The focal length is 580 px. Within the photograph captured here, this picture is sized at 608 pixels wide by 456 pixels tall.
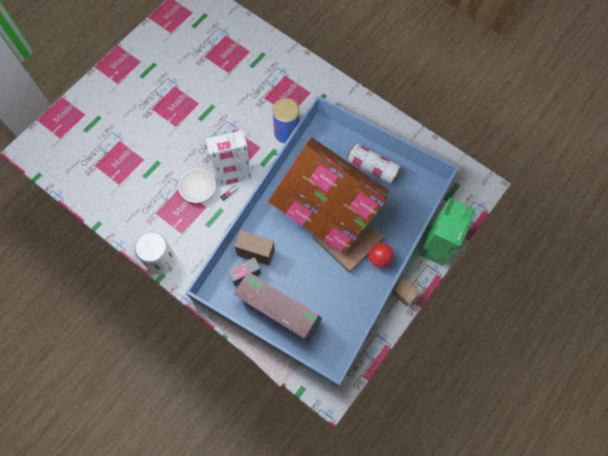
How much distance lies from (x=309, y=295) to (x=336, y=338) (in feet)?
0.392

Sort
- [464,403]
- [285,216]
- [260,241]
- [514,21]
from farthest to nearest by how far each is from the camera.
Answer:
[514,21]
[464,403]
[285,216]
[260,241]

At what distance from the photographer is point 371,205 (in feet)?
4.205

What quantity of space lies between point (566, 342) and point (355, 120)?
132.0 centimetres

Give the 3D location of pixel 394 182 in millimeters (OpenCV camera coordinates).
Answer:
(233, -117, 1488)

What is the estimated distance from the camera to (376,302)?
138.0cm

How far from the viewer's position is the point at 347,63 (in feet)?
8.533

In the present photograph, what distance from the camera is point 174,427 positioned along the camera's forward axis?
2065 mm

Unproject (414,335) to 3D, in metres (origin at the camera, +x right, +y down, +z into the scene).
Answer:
(0.418, 0.405, 2.192)

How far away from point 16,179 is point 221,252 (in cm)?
142.0

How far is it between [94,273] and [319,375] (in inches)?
51.07

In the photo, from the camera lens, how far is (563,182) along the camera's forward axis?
7.940 ft

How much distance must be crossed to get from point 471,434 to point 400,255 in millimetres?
1005

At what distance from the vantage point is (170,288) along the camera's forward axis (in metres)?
1.386

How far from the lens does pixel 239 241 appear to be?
4.414 ft

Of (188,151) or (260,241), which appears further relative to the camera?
(188,151)

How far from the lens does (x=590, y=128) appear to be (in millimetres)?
2510

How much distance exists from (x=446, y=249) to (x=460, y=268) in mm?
1019

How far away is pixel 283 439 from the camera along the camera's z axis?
81.03 inches

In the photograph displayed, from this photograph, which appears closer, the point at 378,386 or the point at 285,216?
the point at 285,216

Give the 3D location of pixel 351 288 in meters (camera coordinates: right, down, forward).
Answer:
(0.114, 0.144, 1.391)

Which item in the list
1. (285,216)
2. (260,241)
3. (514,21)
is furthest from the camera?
(514,21)
